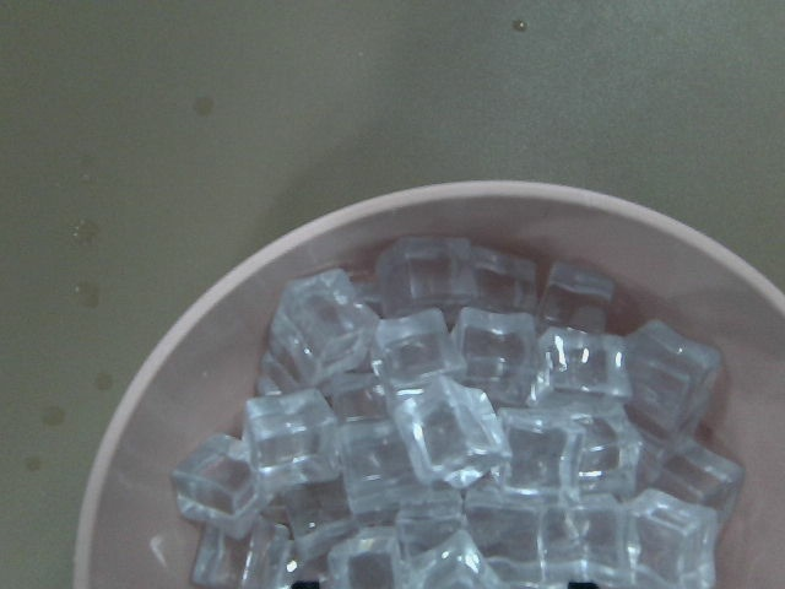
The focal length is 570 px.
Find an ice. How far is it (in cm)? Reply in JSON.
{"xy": [448, 423], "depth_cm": 16.3}
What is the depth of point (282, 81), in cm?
22.6
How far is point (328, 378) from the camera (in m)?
0.167
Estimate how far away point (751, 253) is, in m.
0.230
